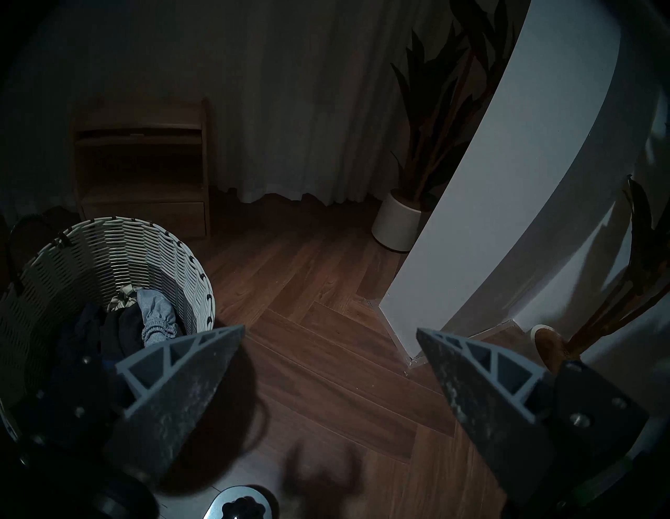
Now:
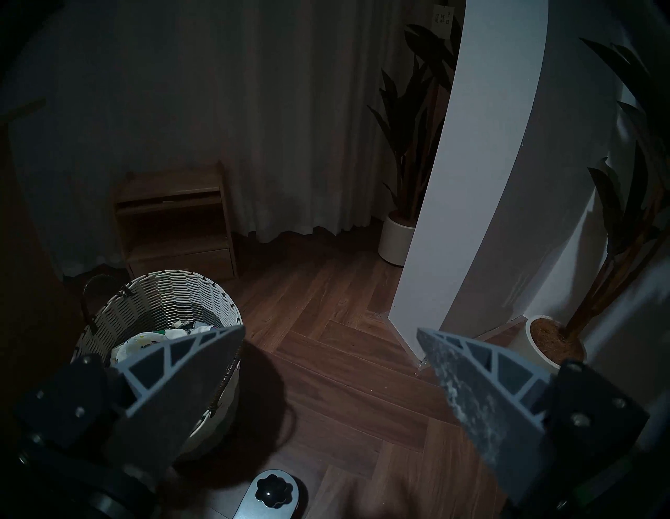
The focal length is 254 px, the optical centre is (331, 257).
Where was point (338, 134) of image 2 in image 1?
[349, 90]
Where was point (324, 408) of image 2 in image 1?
[302, 406]
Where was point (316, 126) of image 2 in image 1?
[325, 76]
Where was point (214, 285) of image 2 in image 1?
[179, 244]
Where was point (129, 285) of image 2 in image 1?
[68, 231]
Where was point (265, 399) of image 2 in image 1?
[231, 390]
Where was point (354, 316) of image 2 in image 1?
[341, 300]
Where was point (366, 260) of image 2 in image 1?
[357, 239]
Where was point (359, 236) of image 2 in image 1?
[351, 212]
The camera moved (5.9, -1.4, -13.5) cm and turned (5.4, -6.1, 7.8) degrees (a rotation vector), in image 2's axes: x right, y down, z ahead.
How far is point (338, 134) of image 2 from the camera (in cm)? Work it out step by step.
Same point in image 1: (349, 90)
Lens distortion: too large to triangulate
Estimated depth ≈ 113.0 cm
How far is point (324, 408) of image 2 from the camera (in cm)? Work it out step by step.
Same point in image 1: (302, 406)
Lens distortion: too large to triangulate
Estimated depth ≈ 65.7 cm
